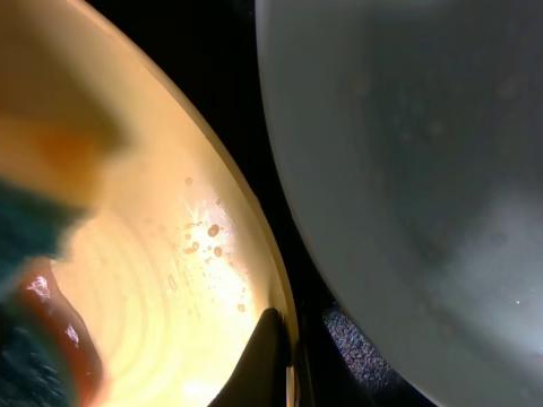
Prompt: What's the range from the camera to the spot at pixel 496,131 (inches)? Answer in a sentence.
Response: The depth is 2.8 inches.

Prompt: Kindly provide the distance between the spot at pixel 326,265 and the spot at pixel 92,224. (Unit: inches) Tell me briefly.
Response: 2.4 inches or so.

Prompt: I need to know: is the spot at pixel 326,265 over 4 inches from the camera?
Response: Nope

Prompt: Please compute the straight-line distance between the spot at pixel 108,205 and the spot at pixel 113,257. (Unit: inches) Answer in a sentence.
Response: They're about 0.6 inches apart.

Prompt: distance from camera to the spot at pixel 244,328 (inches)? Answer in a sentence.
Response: It's roughly 3.8 inches from the lens.

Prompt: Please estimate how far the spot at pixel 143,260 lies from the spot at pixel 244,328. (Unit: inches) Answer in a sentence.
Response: I get 1.3 inches.

